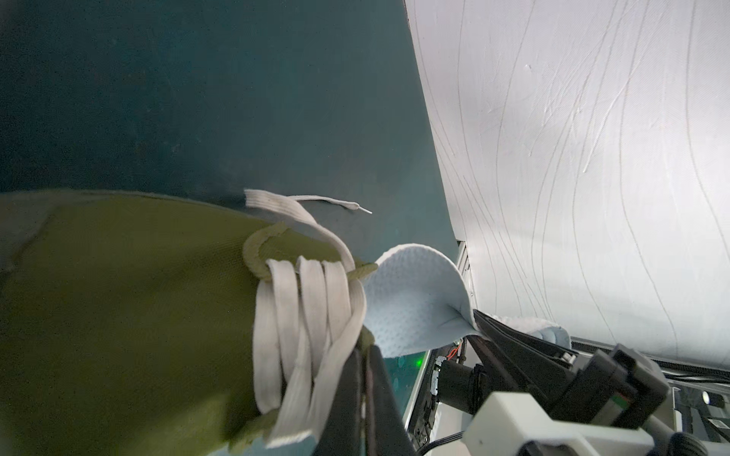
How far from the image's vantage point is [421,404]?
0.411m

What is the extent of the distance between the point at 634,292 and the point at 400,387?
0.501 metres

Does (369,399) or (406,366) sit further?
(406,366)

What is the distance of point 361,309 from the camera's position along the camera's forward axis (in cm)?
10.1

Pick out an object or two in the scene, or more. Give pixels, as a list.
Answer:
- laces [307,300]

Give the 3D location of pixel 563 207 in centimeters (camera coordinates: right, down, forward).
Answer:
(38.1, -2.6, 48.3)

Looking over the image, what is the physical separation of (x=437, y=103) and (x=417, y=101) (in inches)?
4.03

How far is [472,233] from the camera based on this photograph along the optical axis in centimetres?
60.6

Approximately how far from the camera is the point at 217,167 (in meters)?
0.163

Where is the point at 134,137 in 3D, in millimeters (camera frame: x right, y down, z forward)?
(-117, -40, 130)

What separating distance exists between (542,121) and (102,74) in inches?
21.33

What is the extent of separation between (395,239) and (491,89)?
318 millimetres

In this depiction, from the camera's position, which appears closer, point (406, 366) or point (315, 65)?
point (315, 65)

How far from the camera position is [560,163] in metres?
0.451

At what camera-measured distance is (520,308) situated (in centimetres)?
64.4

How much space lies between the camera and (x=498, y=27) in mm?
403

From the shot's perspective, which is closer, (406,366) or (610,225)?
(406,366)

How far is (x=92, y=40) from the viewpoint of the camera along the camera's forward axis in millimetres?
119
